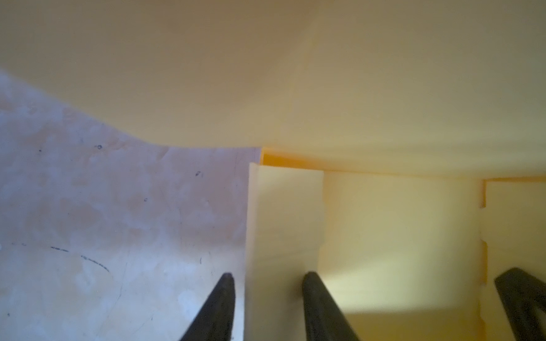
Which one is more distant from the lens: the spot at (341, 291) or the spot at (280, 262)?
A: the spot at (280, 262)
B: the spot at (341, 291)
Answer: B
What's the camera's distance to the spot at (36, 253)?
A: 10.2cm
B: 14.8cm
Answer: B
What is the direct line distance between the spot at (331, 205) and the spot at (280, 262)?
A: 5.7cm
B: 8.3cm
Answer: A
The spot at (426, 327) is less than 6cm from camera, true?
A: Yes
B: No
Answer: B
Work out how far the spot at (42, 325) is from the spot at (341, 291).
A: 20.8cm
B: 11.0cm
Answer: A
